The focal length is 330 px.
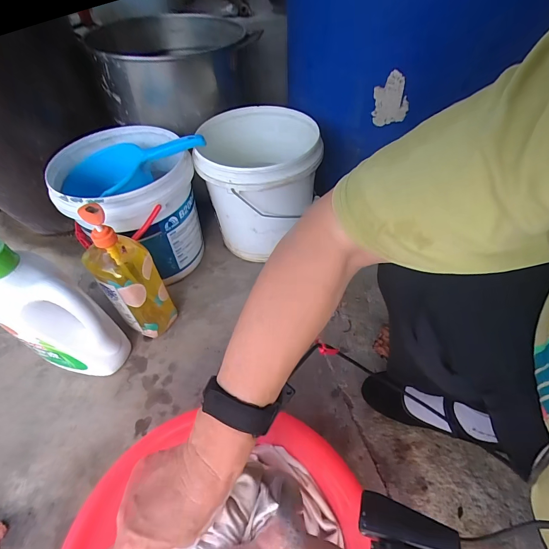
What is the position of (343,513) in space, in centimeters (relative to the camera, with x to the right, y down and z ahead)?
(9.0, 31.5, 43.4)

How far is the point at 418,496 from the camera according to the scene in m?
0.495

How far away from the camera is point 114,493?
1.359 ft

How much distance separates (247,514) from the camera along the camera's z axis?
11.41 inches

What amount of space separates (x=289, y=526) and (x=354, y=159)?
0.734 m

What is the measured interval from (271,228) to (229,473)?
0.510 m

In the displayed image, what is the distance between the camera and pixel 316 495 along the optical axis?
45.7 cm

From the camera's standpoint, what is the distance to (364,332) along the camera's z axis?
683 mm

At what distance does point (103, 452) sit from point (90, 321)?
22.3cm

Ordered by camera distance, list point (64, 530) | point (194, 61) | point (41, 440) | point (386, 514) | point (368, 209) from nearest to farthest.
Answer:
point (368, 209), point (386, 514), point (64, 530), point (41, 440), point (194, 61)

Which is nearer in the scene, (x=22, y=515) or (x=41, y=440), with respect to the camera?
(x=22, y=515)

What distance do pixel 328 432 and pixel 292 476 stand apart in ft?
0.349

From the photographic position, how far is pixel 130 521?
0.853ft

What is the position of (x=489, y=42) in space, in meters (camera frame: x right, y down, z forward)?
(0.531, -0.573, 0.813)

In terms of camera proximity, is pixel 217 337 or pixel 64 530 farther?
pixel 217 337

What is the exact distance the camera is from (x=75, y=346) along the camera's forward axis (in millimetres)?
551

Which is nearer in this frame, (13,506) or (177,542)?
(177,542)

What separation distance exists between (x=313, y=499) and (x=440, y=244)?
1.352 feet

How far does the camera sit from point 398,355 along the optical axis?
0.451m

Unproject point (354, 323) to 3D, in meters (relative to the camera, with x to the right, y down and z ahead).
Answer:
(0.168, 0.104, 0.694)

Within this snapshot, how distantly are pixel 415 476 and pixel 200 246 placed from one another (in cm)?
63.2

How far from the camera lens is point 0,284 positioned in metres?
0.476

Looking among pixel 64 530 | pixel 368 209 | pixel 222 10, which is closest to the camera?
pixel 368 209
